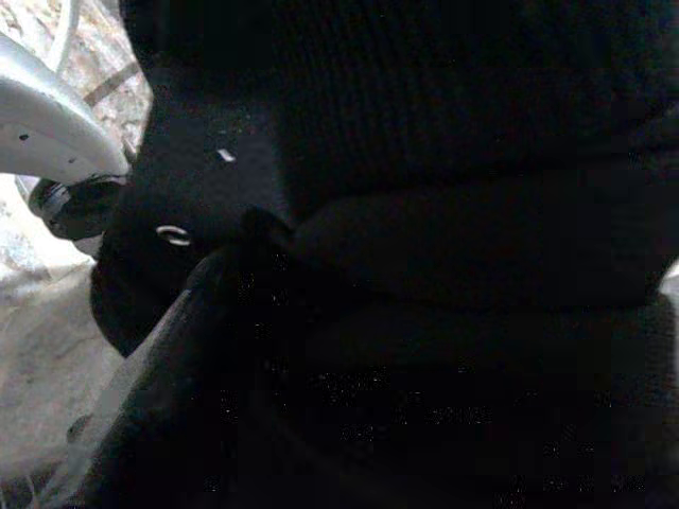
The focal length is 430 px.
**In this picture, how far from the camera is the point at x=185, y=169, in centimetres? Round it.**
Its depth is about 9 cm.

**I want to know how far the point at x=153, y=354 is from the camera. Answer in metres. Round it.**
Depth: 0.06 m.

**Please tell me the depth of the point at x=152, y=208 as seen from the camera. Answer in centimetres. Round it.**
Roughly 10 cm from the viewpoint.

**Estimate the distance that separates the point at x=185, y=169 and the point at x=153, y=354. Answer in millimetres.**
Close to 42 mm.

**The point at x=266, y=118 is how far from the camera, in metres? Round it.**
The depth is 0.08 m.

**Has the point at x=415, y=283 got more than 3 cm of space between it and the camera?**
Yes.

